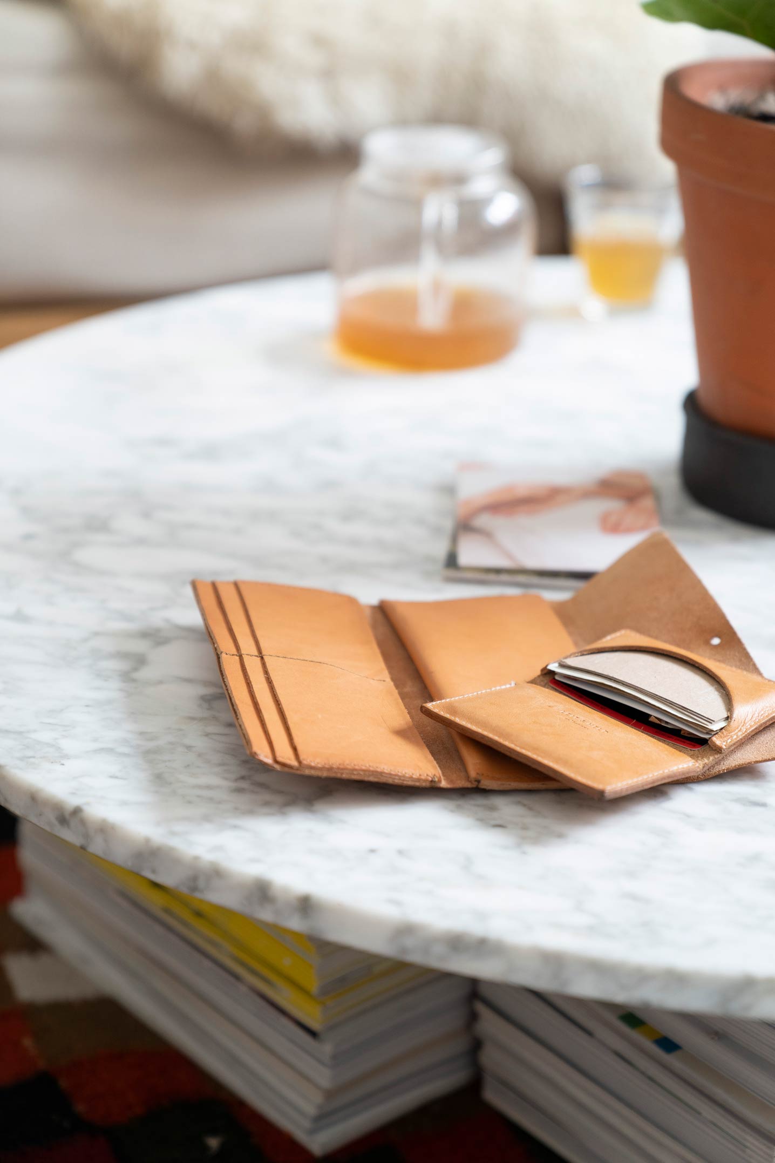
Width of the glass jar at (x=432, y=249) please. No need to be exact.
roughly 120mm
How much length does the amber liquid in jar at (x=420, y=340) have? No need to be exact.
roughly 107mm
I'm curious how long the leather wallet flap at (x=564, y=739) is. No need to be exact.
roughly 104mm
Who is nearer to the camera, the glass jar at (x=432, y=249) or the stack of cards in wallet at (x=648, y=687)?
the stack of cards in wallet
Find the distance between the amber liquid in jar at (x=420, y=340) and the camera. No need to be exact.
roughly 1094mm
